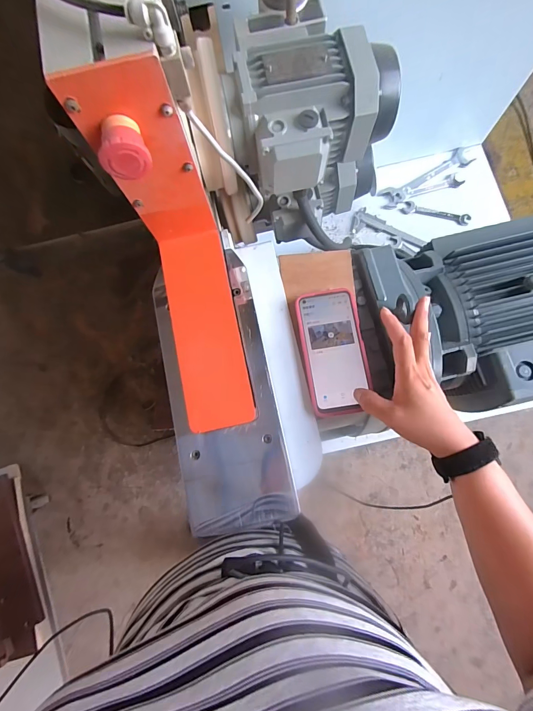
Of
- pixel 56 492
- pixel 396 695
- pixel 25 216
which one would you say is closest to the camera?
pixel 396 695

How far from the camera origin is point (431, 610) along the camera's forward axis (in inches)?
44.47

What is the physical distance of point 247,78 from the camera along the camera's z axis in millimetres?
356

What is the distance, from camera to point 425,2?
624 millimetres

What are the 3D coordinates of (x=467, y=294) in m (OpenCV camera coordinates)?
(0.277, -0.084, 0.464)

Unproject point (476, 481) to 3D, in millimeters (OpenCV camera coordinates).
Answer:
(206, 123, 331)

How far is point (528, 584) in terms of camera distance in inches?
11.60

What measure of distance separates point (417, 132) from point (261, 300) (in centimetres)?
65.2

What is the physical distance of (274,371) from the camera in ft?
1.444

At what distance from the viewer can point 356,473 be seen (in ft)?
4.015

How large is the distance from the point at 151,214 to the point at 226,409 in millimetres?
241

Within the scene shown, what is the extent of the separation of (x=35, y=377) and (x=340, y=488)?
120.7 cm

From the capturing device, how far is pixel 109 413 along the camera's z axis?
50.63 inches

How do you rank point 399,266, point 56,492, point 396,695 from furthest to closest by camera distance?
point 56,492 > point 399,266 > point 396,695

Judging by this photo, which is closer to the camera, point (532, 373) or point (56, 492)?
point (532, 373)

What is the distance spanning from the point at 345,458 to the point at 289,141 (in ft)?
3.586

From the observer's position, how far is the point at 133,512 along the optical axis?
122.6 centimetres

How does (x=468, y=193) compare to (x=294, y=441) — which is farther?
(x=468, y=193)

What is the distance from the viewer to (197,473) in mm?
417

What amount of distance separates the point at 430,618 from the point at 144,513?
1042 millimetres

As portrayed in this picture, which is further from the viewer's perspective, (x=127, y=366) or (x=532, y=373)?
(x=127, y=366)

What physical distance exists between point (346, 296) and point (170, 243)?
23.8 cm

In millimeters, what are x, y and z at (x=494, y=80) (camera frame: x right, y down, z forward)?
(454, -548, 671)
